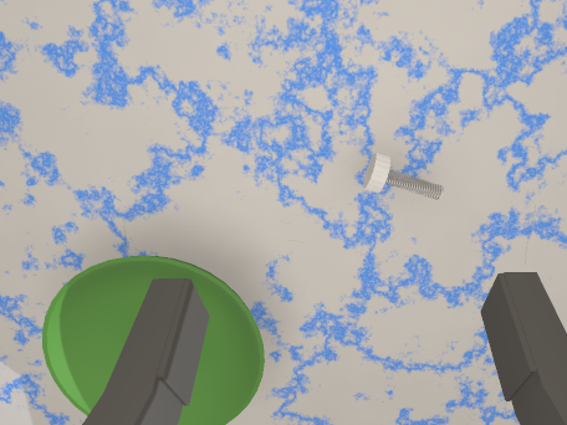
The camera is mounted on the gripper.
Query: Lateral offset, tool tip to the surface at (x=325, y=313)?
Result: Left: 10 mm.
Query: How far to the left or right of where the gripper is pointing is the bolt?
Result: Right: 27 mm.
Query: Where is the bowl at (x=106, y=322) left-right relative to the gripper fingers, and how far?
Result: Left: 165 mm.
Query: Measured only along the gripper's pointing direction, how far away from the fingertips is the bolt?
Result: Approx. 107 mm.
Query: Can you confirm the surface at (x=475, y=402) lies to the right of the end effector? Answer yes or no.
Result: Yes.
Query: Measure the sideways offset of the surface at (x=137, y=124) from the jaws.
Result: Left: 127 mm.
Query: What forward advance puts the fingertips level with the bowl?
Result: Approx. 68 mm.
